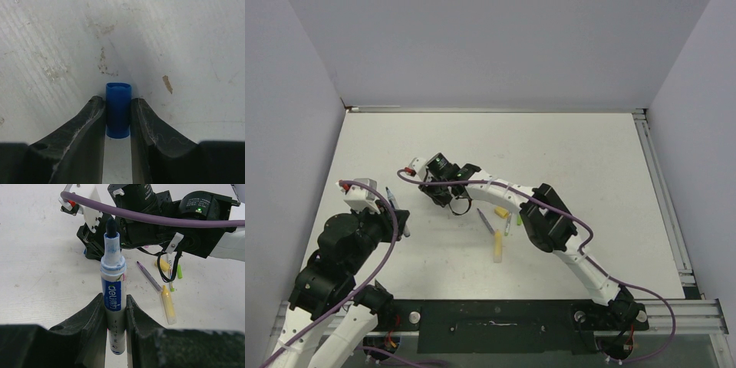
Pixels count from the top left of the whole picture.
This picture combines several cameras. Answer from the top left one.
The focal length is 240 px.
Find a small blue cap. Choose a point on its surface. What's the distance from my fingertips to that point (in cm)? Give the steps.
Where the fingertips would meet: at (117, 101), depth ≈ 14.9 cm
Small blue cap: at (117, 117), depth ≈ 13.8 cm
Ahead = object depth − fingertip depth = 13.8 − 14.9 = -1.1 cm
Right of the fingertips ≈ 0.0 cm
Down from the fingertips ≈ 0.8 cm
Distance = √(ahead² + right² + down²) = √((-1.1)² + 0.0² + 0.8²) = 1.4 cm
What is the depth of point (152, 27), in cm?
14.4
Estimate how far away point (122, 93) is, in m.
0.135
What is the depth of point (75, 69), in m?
0.147
